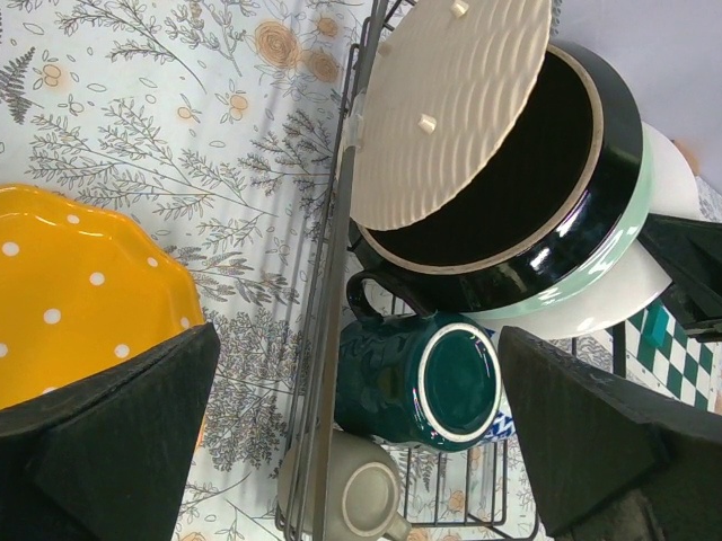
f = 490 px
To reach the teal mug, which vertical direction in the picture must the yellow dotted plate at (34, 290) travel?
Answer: Down
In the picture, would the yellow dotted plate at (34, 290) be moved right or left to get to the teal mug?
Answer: Right
